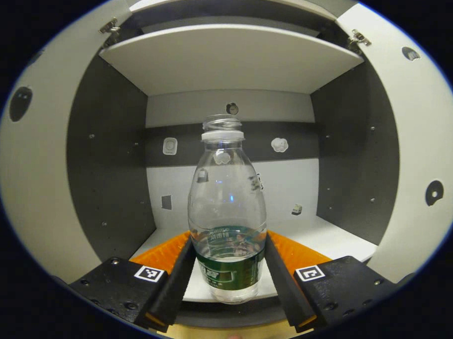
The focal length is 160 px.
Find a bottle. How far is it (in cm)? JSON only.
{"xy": [227, 214], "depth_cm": 10.1}
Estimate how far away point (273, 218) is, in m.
0.422
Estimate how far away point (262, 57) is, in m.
0.247
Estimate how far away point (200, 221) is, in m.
0.105
